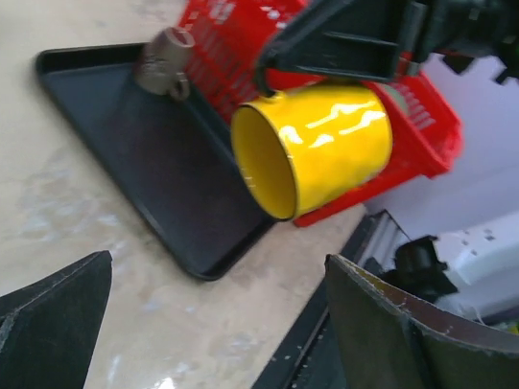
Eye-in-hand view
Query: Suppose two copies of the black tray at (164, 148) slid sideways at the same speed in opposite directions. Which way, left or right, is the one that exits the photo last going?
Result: right
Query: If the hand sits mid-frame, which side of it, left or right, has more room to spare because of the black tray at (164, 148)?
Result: right
